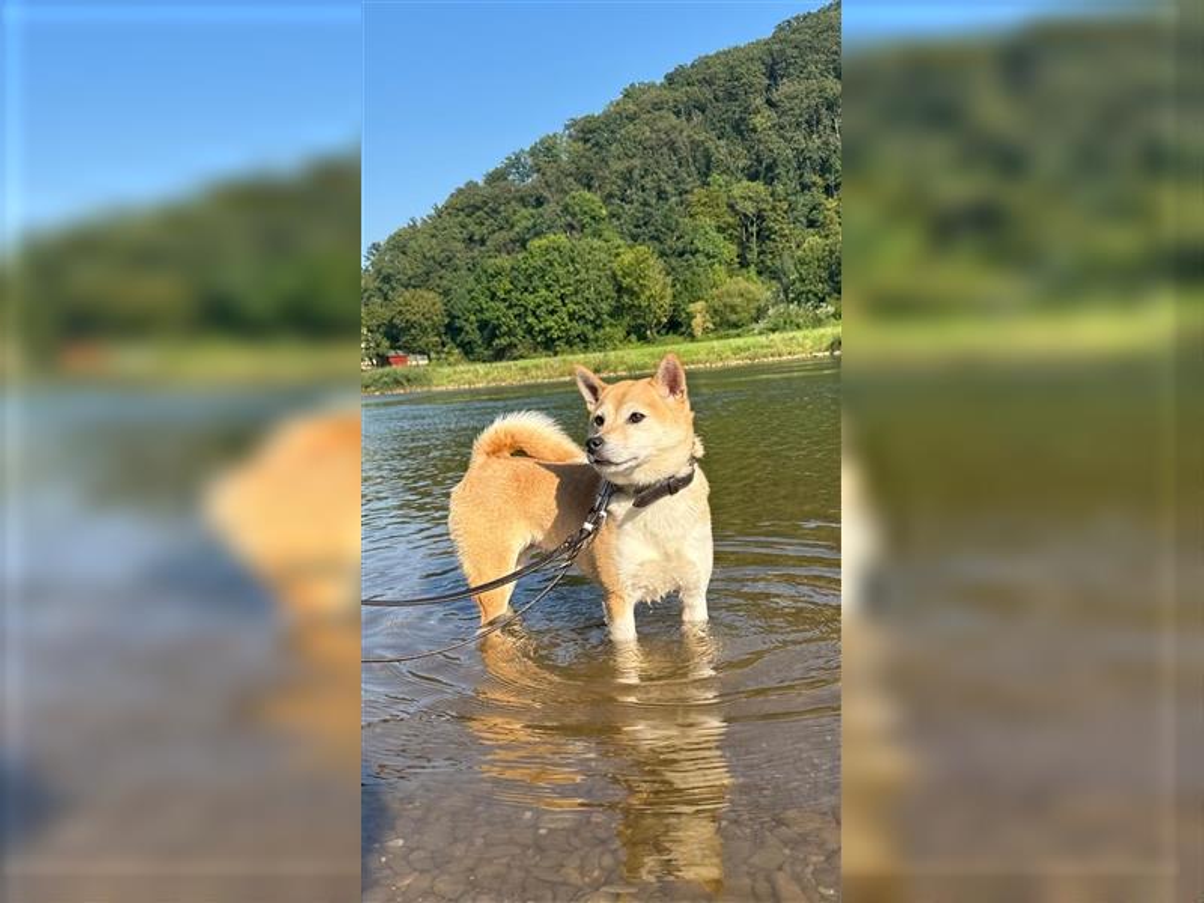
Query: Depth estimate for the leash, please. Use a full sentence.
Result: The photo places the leash at a depth of 1.97 meters.
